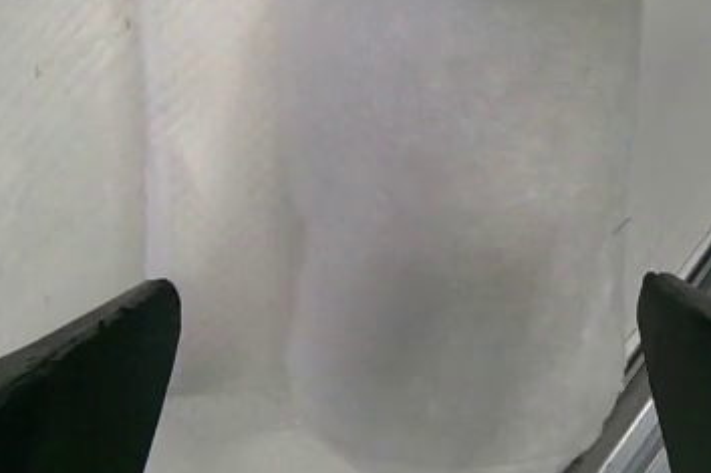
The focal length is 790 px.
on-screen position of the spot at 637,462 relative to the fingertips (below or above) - below
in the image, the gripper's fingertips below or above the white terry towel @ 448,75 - below
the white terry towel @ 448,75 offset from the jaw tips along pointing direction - 55 mm
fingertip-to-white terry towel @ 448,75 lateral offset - right: 7 mm
